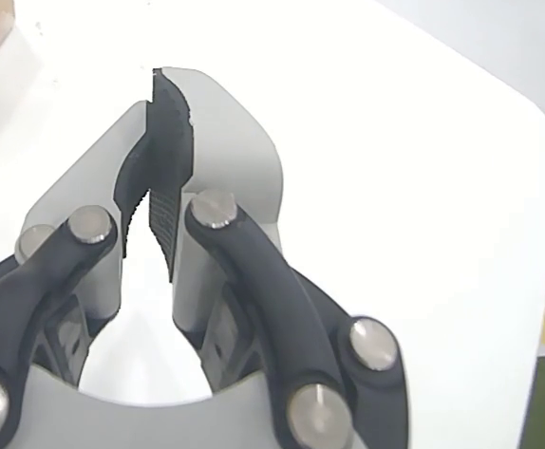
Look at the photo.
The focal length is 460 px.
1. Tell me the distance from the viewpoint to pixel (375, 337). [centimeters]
About 8.1 centimeters.
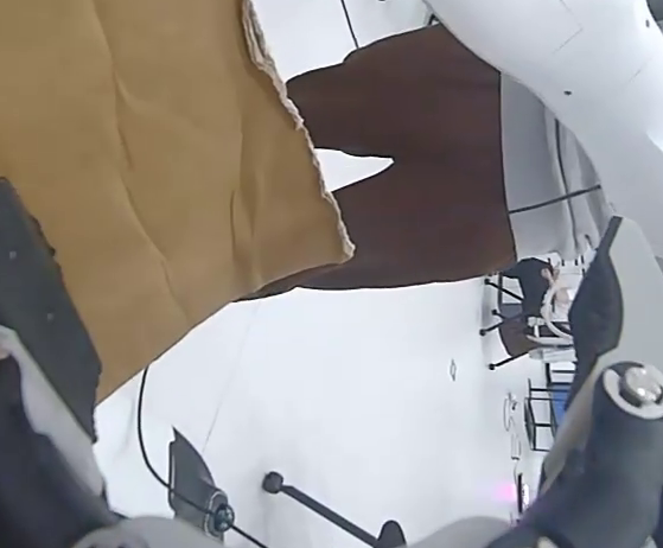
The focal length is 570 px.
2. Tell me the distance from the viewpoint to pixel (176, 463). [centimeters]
About 86.9 centimeters.
